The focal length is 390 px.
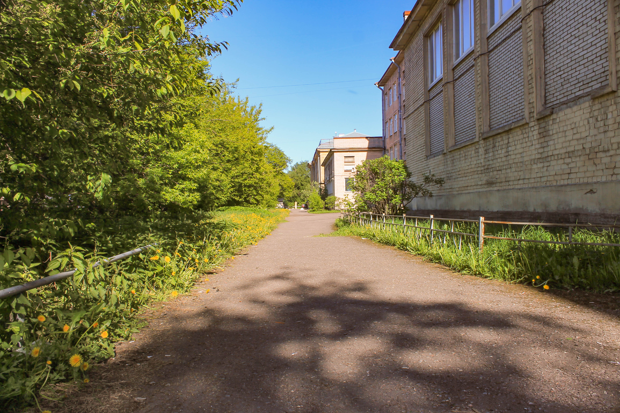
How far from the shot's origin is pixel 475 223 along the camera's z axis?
33.1ft

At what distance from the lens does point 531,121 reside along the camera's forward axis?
1027 cm

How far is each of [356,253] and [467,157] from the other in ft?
23.4

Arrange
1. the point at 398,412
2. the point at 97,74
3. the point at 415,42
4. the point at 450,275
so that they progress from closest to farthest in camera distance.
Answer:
the point at 398,412 < the point at 97,74 < the point at 450,275 < the point at 415,42

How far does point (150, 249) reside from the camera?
16.8ft

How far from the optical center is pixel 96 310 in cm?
328

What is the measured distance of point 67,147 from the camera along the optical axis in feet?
11.8

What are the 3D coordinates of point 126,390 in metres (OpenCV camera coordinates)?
(-1.25, 1.26, 2.67)

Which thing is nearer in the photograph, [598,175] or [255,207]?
[598,175]

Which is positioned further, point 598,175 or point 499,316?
point 598,175

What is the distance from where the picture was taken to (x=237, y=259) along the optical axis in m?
9.03

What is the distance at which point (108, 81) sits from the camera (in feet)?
12.8

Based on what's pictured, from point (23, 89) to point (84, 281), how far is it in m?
1.78

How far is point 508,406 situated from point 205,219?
9065mm

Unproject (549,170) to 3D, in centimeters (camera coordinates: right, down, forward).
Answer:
(582, -87, 950)

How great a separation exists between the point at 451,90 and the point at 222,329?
1450cm

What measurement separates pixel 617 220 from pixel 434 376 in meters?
6.65

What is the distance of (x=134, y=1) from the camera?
313 centimetres

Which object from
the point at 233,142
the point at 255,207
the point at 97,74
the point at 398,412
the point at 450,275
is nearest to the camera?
the point at 398,412

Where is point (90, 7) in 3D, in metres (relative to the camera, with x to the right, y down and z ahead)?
(-1.92, -1.74, 3.41)

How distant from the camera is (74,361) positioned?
2691 mm

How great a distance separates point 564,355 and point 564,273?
2703 mm
